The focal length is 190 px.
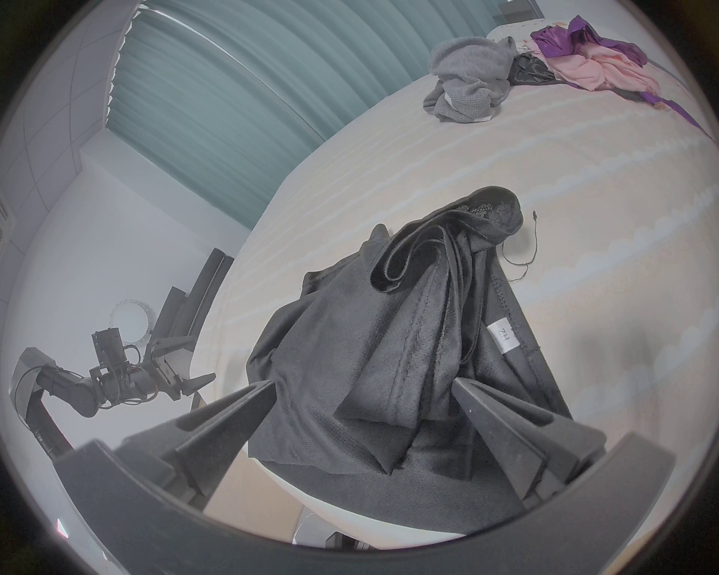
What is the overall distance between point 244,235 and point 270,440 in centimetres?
262.6

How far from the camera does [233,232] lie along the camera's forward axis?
212.7cm

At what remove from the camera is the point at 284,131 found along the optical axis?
1244 mm

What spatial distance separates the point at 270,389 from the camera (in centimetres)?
8.3

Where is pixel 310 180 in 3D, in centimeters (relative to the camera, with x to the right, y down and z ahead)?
(-17.3, -37.9, 62.7)

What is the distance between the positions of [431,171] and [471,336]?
21.4cm

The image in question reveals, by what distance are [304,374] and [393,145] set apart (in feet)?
1.360

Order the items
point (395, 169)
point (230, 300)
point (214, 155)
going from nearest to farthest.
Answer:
point (395, 169) → point (230, 300) → point (214, 155)

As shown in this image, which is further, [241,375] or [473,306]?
[241,375]

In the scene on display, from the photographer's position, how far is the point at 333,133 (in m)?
1.250

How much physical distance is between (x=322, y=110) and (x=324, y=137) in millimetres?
211

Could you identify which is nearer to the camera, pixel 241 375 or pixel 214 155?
pixel 241 375

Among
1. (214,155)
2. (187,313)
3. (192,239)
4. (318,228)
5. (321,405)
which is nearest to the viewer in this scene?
(321,405)

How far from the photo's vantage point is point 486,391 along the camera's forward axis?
0.226ft

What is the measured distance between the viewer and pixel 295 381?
163mm

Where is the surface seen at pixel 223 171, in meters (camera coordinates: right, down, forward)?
(-1.404, -1.197, 1.568)

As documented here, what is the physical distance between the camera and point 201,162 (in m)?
1.445

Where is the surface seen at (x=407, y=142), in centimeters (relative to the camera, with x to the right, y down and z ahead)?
(9.0, -26.7, 30.2)

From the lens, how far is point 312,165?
805 mm

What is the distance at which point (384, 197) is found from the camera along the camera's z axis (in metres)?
0.255

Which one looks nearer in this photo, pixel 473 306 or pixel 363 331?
pixel 473 306

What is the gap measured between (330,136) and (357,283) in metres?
1.631

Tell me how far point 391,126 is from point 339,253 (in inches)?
16.22
